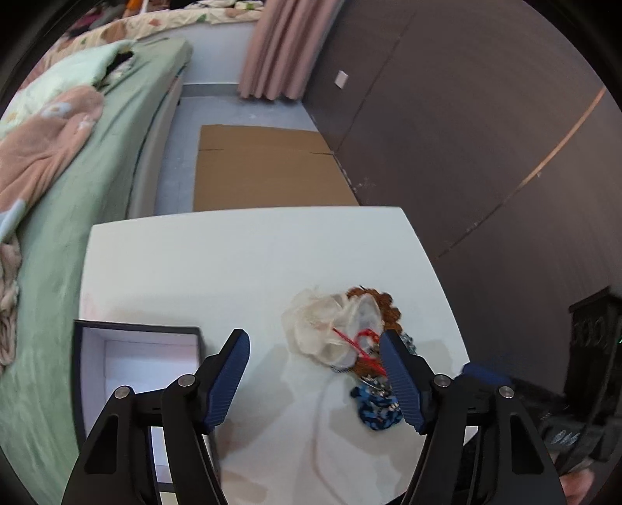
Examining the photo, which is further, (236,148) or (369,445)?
(236,148)

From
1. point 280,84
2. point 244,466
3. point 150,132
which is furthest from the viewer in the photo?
point 280,84

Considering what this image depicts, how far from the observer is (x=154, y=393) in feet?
0.22

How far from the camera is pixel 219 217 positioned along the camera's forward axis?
24.9cm

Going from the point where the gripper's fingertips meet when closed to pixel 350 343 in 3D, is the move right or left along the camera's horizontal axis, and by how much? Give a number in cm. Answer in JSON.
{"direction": "right", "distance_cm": 3.3}

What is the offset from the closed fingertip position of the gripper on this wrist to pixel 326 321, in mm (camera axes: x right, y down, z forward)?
(12, 10, 72)

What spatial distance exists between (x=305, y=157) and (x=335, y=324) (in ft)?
3.49

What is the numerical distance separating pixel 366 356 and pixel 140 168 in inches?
24.82

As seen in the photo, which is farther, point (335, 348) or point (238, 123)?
point (238, 123)

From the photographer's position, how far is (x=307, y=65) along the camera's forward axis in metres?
1.06

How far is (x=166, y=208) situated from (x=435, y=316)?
85.1 centimetres

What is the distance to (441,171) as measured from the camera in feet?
2.02

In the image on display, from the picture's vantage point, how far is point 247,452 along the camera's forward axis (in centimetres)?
15.1

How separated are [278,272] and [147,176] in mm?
517

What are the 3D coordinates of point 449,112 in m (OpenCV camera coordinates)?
(0.414, -0.481, 0.522)

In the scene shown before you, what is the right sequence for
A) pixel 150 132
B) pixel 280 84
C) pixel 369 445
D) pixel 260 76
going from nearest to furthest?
pixel 369 445 < pixel 150 132 < pixel 260 76 < pixel 280 84

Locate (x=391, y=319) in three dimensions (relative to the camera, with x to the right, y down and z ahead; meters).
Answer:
(0.083, 0.052, 0.241)

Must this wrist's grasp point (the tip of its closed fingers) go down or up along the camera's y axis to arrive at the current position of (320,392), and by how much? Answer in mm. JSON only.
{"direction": "down", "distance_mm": 77}

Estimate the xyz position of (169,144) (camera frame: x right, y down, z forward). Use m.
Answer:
(-0.669, -0.587, 0.857)

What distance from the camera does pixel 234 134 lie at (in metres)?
1.01

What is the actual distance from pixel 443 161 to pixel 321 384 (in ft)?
2.31

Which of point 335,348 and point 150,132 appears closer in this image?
point 335,348

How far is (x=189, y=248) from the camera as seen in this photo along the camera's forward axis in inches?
8.67

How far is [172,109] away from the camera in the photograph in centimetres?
75.3

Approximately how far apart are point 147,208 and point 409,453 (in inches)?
27.73

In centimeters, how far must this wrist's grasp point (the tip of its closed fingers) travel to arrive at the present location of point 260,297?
10.6

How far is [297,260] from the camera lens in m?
0.26
